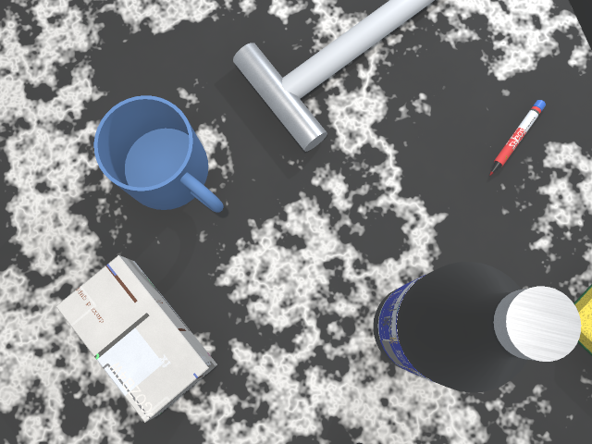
Please give distance of the mug at (154, 154) from the box at (136, 337). Roughly is fine.
=> 0.17 m.
Please give distance of the pen at (518, 135) from the spot at (92, 260). Roughly is fine.
=> 0.41 m.
Please give distance of the spot at (124, 116) from the spot at (344, 53). Roughly is fine.
=> 0.21 m.
Please give distance of the spot at (511, 286) from the spot at (159, 302). Roughly is fine.
=> 0.30 m.
